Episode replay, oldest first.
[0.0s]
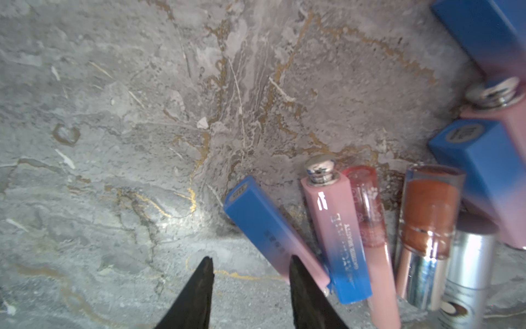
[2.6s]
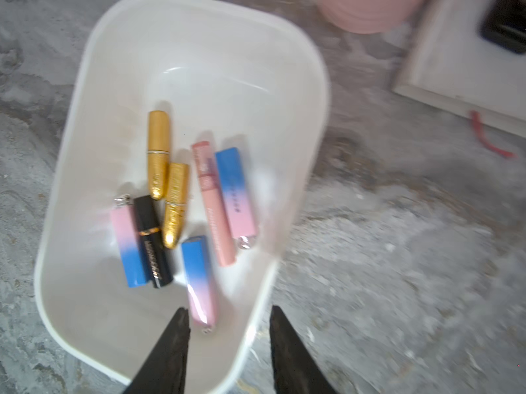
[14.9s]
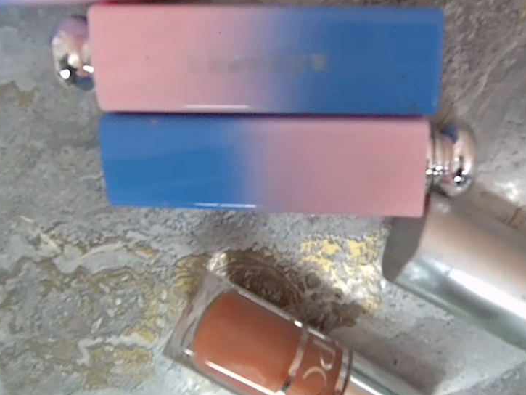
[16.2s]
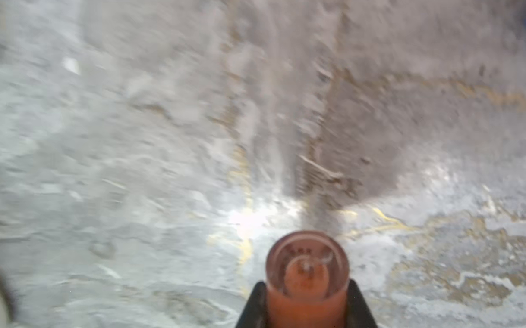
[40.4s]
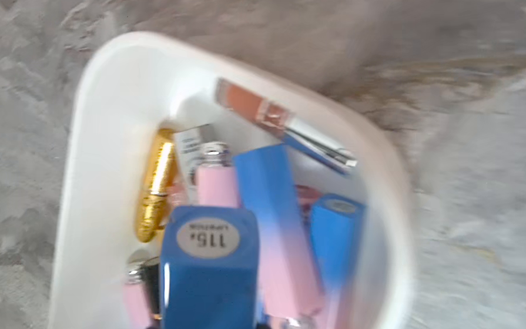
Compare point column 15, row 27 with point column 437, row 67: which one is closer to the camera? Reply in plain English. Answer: Point column 15, row 27 and point column 437, row 67 differ in depth, and the closer of them is point column 437, row 67.
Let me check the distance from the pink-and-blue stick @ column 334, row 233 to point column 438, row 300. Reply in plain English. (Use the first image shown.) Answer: The 3D distance between the pink-and-blue stick @ column 334, row 233 and point column 438, row 300 comes to 8.5 cm.
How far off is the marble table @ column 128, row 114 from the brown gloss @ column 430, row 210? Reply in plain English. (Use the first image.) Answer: Measured point to point, the brown gloss @ column 430, row 210 and the marble table @ column 128, row 114 are 16.9 cm apart.
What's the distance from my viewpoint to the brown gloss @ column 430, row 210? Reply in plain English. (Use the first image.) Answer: From where the picture was taken, the brown gloss @ column 430, row 210 is about 9.7 cm away.
